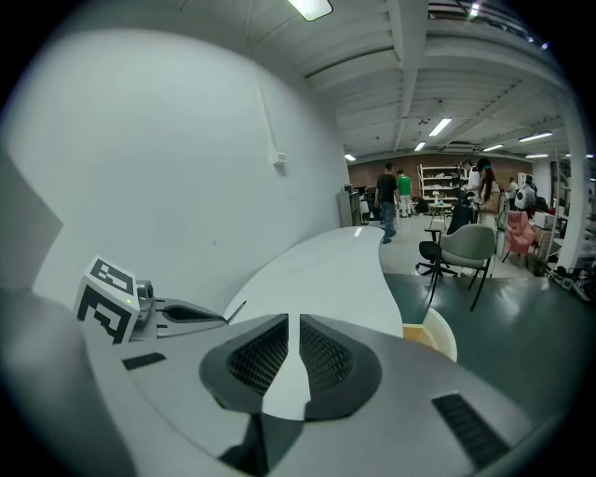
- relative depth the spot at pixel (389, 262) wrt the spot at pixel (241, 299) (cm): 165.0
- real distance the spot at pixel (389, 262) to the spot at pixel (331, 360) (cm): 265.3
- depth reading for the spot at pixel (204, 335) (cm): 6.4
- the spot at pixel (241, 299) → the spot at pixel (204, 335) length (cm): 50.5
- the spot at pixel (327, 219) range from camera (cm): 142.7
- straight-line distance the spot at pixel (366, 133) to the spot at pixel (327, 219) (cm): 364.9
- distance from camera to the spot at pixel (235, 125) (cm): 54.2
